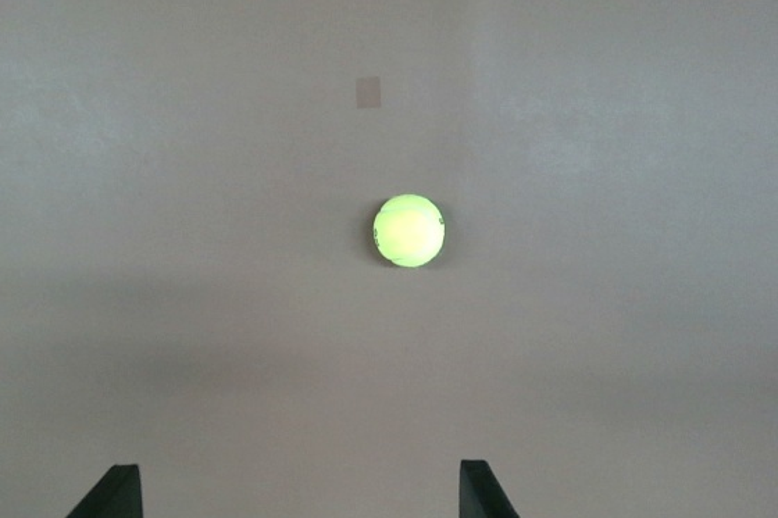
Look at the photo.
How far to the side of the end effector does the ball at (410, 231) lie? In cm, please. Roughly is fine. Format: JSON Count right as positive.
Answer:
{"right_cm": 8}
Teleop check: in the wrist view, should I jog up or down to line up with the ball at (410, 231), and how far? In cm, please. Roughly is fine. Format: JSON Positive means up.
Answer:
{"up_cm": 7}
How far in the gripper's pointing direction does the ball at (410, 231) lie beyond the fingertips? In cm, please. Roughly is fine. Format: JSON
Answer:
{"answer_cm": 34}
